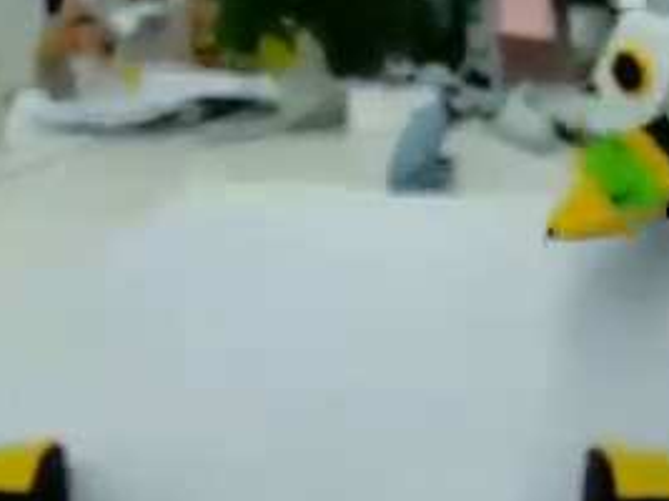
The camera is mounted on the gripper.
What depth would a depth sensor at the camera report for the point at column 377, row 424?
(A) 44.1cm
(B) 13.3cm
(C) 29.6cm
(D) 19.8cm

(B) 13.3cm

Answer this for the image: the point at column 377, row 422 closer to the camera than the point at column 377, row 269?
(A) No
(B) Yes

(B) Yes

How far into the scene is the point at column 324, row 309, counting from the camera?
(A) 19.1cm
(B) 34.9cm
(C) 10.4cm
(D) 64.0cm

(A) 19.1cm

